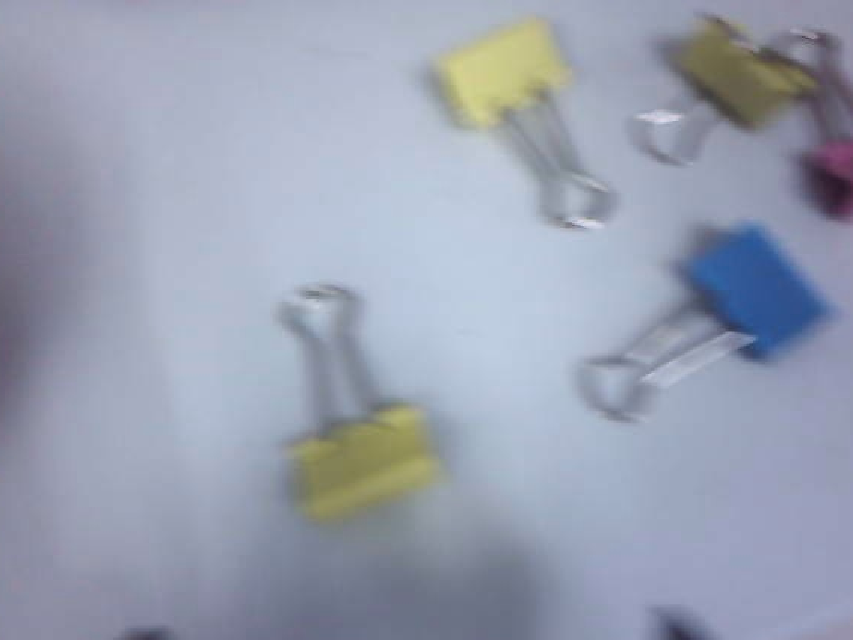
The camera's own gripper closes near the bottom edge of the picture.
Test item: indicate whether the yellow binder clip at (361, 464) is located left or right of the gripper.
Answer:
That's left.
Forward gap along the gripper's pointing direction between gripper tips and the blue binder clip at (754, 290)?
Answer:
Still 2.4 inches.
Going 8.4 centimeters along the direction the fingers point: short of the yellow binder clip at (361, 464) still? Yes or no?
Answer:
no
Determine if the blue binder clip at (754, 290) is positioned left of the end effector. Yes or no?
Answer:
no
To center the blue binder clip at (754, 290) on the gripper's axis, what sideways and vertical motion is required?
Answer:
The gripper should go 2.5 inches right and 1.0 inches up.
